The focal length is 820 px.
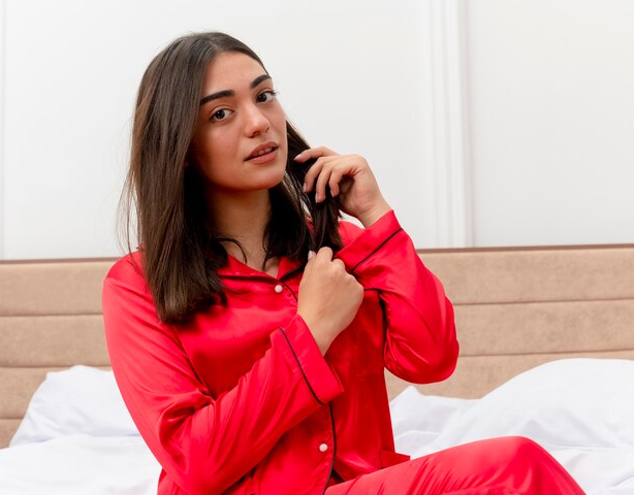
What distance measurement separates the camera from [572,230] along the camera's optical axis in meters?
2.90

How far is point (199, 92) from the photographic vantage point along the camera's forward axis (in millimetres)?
1362

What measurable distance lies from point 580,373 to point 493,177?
0.90 meters

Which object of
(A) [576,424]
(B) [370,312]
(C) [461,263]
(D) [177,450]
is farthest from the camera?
(C) [461,263]

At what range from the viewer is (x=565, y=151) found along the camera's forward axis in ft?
9.56

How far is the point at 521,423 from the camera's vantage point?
216cm

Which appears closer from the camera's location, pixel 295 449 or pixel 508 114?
pixel 295 449

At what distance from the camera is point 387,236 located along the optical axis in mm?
1439

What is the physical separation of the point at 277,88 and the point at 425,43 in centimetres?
56

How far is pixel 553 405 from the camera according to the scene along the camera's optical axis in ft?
7.10

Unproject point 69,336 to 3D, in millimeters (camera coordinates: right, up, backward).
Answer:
(-853, -308, -2814)

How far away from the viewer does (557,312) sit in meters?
2.74

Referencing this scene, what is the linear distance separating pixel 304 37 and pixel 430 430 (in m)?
1.47

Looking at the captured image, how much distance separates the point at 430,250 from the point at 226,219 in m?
1.41

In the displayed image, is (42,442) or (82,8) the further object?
(82,8)

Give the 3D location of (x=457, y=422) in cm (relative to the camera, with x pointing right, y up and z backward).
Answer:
(39, -49, -228)

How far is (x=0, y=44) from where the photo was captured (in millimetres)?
2995

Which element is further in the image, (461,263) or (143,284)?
(461,263)

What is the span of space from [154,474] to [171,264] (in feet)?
3.02

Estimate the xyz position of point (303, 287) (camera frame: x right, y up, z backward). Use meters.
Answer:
(-0.02, -0.07, -1.35)

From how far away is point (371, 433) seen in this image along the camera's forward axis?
4.51 ft

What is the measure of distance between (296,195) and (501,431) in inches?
38.3

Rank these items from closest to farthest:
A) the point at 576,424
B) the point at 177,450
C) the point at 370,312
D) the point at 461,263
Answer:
the point at 177,450 < the point at 370,312 < the point at 576,424 < the point at 461,263
